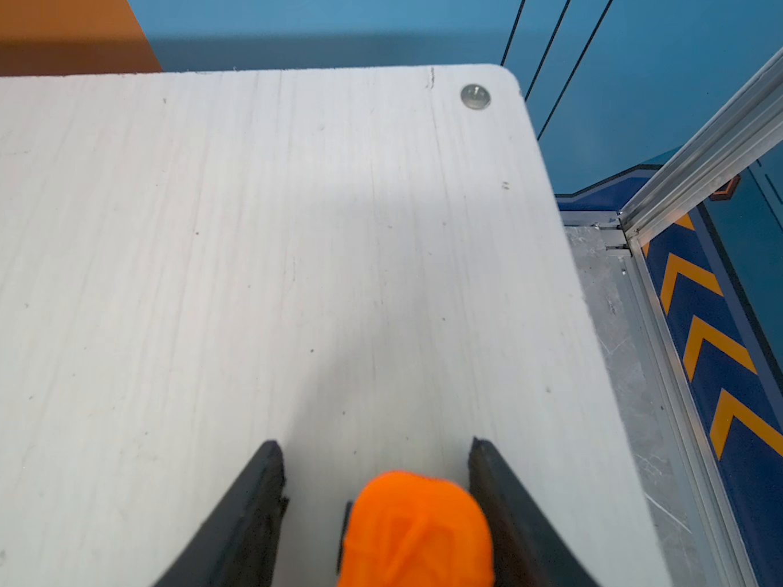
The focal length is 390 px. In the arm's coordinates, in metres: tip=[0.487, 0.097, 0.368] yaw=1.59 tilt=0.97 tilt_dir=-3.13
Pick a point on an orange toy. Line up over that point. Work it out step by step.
Orange toy: at (413, 532)
Spot straight below the gripper: (371, 460)
Gap right in the image ≈ 0.008 m
Gap up in the image ≈ -0.010 m
Image right, in the arm's axes = (cos(yaw), sin(yaw)) = (cos(1.59), sin(1.59)) = (-0.019, 1.000)
Image up, in the arm's axes = (-sin(yaw), cos(yaw)) = (-1.000, -0.019)
Move = gap right * image right + gap up * image up = 0.008 * (-0.019, 1.000) + (-0.010) * (-1.000, -0.019) = (0.010, 0.008) m
Goal = tip + move = (0.487, 0.097) + (0.010, 0.008) = (0.497, 0.105) m
Length of the move = sqrt(0.010^2 + 0.008^2) = 0.013 m
Lined up already (within 0.02 m)? 0.013 < 0.02, so yes
